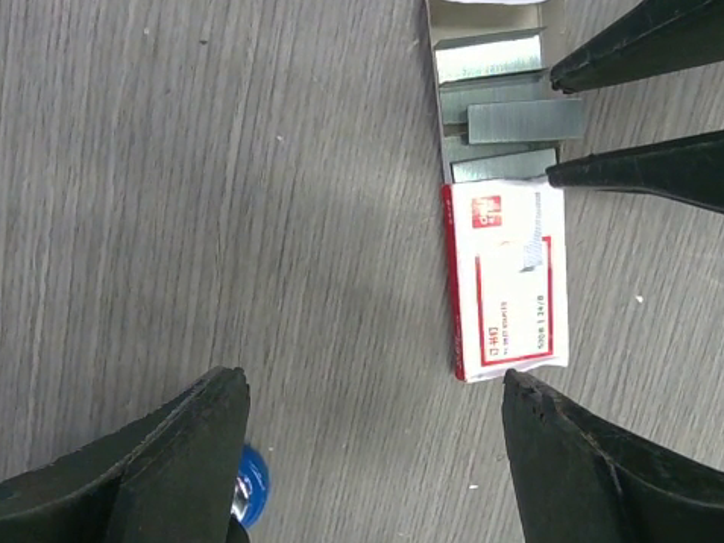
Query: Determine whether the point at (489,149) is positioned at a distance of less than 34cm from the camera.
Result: yes
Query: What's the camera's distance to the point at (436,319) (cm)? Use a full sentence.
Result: The distance between the lens and the point at (436,319) is 20.9cm.
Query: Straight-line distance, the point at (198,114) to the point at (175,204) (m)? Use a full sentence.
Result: The direct distance between the point at (198,114) and the point at (175,204) works out to 0.029m.
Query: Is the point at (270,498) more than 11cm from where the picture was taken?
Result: yes
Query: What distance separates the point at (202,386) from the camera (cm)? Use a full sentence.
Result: From the lens, the point at (202,386) is about 12.8cm away.
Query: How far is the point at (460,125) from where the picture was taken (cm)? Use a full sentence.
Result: The distance from the camera to the point at (460,125) is 19.8cm.
